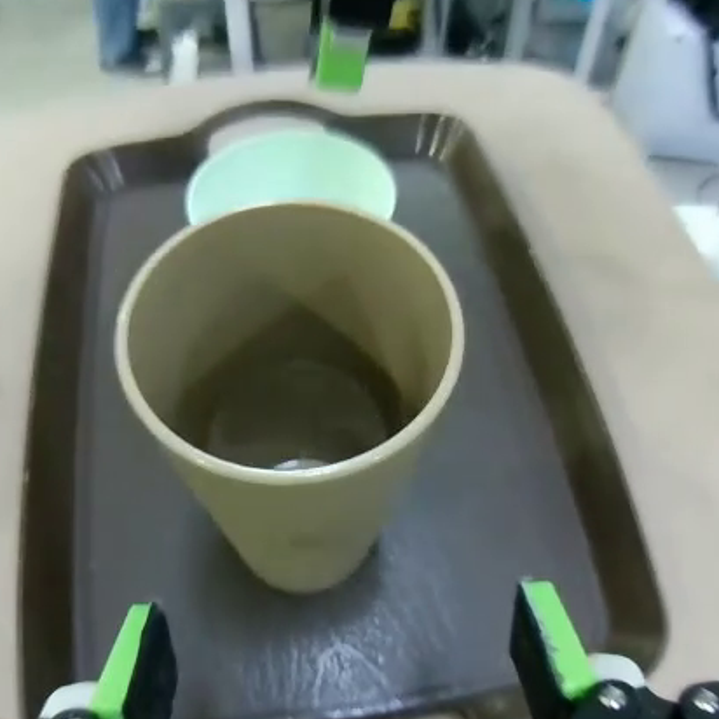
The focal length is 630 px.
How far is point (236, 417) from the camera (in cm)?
25.2
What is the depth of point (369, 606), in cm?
27.6
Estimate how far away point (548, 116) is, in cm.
46.9
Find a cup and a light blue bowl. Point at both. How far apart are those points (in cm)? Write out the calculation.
Cup: at (292, 332), depth ≈ 22.4 cm
Light blue bowl: at (292, 164), depth ≈ 36.4 cm
Gap across the image ≈ 11.8 cm
Depth gap = 36.4 − 22.4 = 14.0 cm
Straight-line distance = √(gap across the image² + depth gap²) = √(11.8² + 14.0²) = 18.3 cm
